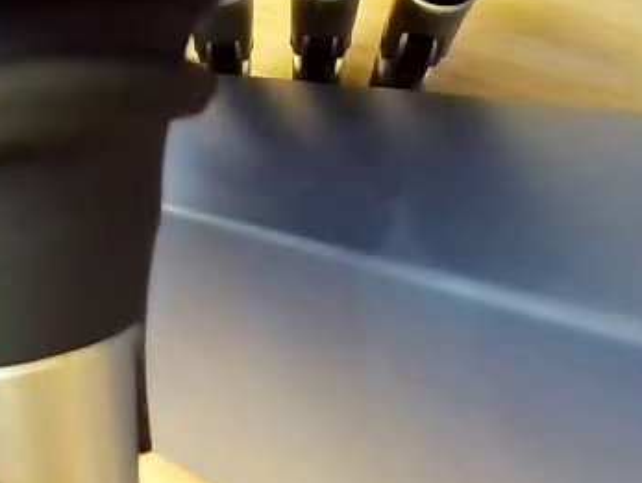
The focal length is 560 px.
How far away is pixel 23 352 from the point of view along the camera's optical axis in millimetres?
54

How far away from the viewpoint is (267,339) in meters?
0.123

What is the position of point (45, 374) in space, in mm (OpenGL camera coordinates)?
(-29, -14, -56)

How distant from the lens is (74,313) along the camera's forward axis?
0.057m

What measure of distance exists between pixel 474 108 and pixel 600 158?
0.087 ft

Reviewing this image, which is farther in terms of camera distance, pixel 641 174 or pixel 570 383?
pixel 641 174

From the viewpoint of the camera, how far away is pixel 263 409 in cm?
14.6

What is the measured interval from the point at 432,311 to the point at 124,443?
5.2 cm

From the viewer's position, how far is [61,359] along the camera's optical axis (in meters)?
0.057

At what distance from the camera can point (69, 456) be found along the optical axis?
0.194ft

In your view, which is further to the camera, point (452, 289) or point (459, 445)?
point (459, 445)

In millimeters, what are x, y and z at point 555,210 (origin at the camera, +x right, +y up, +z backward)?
(38, 5, -100)

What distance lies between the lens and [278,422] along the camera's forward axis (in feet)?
0.478

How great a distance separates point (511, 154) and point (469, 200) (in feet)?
0.059

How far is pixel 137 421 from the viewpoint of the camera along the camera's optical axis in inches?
2.82

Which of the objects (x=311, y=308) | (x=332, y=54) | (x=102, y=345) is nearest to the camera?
(x=102, y=345)

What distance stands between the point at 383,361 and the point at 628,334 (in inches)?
1.65

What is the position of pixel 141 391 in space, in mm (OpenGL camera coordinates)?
(-24, -20, -71)

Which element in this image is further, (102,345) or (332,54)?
(332,54)

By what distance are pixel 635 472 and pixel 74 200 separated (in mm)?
94

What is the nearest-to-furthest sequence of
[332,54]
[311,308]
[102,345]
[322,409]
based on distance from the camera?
[102,345]
[311,308]
[322,409]
[332,54]

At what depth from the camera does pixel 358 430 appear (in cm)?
13.2

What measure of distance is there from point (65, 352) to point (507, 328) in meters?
0.063
